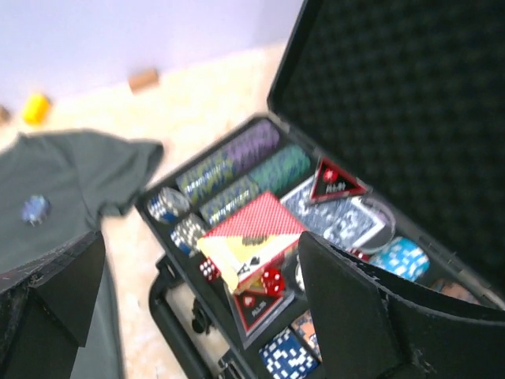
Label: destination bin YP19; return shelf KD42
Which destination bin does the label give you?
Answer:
The label gives destination bin YP19.
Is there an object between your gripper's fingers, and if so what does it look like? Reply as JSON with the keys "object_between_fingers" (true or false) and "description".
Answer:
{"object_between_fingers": true, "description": "a folded piece with a red patterned side and a pale yellow, white and red side"}
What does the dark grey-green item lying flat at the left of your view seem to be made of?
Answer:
Fabric or cloth
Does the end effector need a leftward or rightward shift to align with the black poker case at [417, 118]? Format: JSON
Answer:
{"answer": "right"}
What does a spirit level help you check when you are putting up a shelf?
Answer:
It helps check whether the shelf is perfectly horizontal.
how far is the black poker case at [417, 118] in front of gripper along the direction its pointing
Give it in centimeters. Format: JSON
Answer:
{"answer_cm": 16.9}
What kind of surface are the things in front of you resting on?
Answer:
A light, pale tan surface
